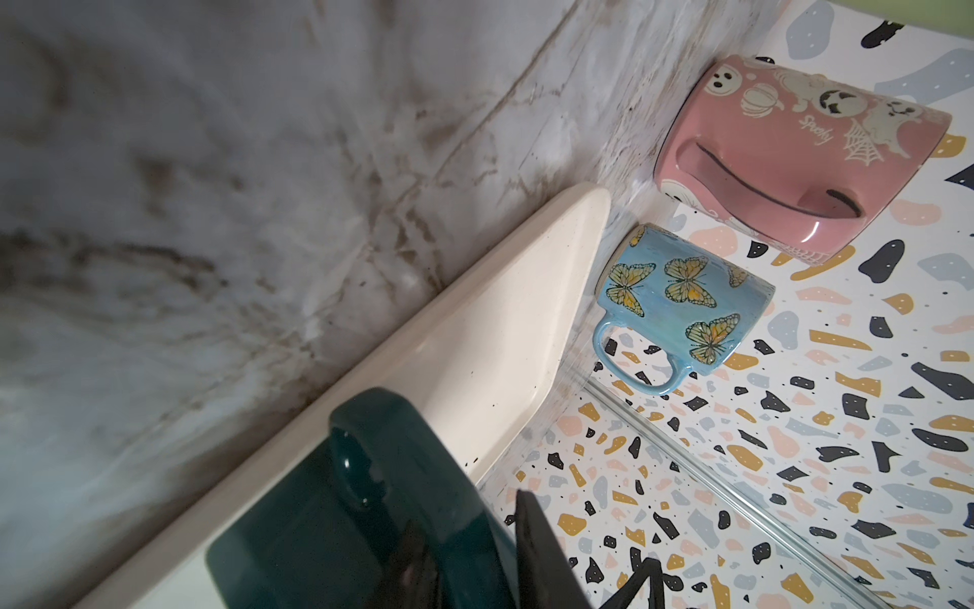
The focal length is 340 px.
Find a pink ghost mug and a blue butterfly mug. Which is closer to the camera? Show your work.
Pink ghost mug: at (793, 153), depth: about 19.3 cm
Blue butterfly mug: at (674, 293), depth: about 27.8 cm
Compare the depths: 19.3 < 27.8
Answer: pink ghost mug
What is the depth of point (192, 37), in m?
0.047
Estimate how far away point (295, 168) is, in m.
0.066
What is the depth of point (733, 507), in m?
0.772
